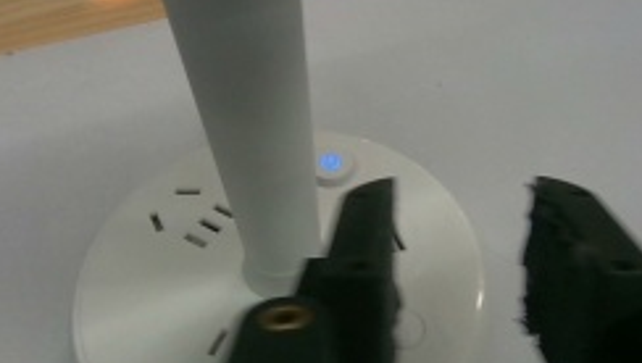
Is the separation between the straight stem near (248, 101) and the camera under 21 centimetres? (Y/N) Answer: Y
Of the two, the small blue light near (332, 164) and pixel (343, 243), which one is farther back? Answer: The small blue light near (332, 164)
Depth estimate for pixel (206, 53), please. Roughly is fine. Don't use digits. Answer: Ten centimetres
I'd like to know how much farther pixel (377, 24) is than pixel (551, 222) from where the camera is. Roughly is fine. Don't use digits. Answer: Twenty-one centimetres
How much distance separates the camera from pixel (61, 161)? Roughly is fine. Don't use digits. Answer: Twenty-four centimetres
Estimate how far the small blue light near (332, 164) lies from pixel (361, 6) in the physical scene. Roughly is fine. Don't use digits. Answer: Fifteen centimetres
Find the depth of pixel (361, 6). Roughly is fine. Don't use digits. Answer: Thirty-one centimetres
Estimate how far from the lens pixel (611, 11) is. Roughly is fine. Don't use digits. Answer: Thirty centimetres
